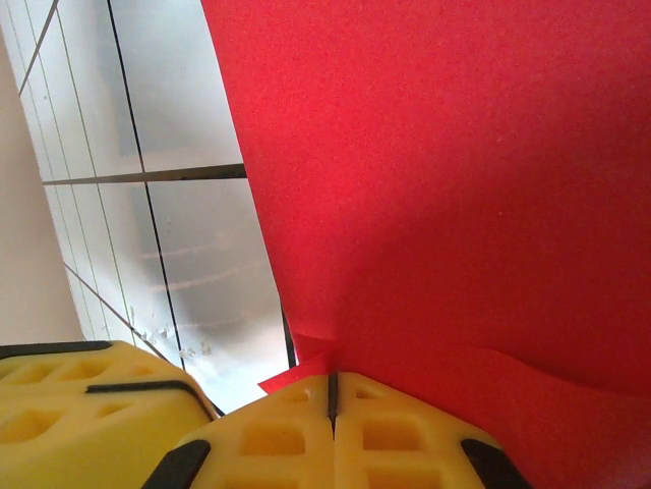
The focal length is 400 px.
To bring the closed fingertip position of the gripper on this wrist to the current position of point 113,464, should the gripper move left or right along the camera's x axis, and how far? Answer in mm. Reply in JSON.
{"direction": "left", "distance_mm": 40}

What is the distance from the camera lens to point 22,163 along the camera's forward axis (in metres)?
0.486

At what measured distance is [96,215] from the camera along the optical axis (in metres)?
0.278

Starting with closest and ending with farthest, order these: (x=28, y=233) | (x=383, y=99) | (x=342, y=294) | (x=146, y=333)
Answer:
(x=383, y=99) < (x=342, y=294) < (x=146, y=333) < (x=28, y=233)

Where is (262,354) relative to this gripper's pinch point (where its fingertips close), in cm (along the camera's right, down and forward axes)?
(-2.2, -0.1, 3.3)

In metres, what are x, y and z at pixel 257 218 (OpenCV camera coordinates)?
(-0.018, -0.008, 0.109)

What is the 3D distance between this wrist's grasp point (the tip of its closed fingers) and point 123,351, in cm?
5.5

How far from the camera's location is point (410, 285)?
7.2cm

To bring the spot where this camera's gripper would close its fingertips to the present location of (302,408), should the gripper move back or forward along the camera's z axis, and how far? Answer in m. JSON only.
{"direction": "back", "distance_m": 0.019}

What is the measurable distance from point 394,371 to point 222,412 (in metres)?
0.115

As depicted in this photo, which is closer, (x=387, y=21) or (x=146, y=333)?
(x=387, y=21)

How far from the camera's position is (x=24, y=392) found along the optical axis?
0.086 metres

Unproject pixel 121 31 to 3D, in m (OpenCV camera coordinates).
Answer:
(-0.080, -0.085, 0.156)

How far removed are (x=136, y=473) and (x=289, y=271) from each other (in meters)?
0.052

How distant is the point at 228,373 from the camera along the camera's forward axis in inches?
6.03

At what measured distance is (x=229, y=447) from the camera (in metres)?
0.062

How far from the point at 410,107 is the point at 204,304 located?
0.118 metres

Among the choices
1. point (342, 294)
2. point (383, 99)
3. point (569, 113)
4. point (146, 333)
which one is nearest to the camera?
point (569, 113)

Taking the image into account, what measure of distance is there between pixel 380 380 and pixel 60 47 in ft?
0.912

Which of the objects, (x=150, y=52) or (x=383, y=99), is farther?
(x=150, y=52)

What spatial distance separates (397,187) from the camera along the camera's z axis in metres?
0.069

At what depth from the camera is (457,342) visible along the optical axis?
0.221ft

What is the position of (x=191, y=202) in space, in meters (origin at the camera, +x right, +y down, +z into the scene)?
(-0.047, -0.016, 0.142)

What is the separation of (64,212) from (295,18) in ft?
1.320

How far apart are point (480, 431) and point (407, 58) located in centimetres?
6.1

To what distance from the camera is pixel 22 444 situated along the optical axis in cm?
6.9
